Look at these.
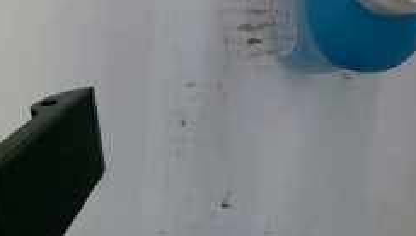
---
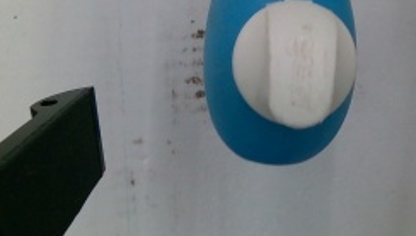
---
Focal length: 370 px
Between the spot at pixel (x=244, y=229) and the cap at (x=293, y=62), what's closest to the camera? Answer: the cap at (x=293, y=62)
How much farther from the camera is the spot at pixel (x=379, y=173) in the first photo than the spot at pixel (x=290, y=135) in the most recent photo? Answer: 7.2 inches
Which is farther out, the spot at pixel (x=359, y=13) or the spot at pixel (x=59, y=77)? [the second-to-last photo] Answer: the spot at pixel (x=59, y=77)
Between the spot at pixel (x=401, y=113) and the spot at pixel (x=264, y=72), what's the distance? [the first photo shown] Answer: about 4.6 inches
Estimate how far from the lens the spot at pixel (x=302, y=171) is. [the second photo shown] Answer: about 11.3 inches
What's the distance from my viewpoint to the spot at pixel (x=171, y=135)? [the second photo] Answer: about 11.5 inches
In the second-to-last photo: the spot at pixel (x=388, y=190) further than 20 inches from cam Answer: no
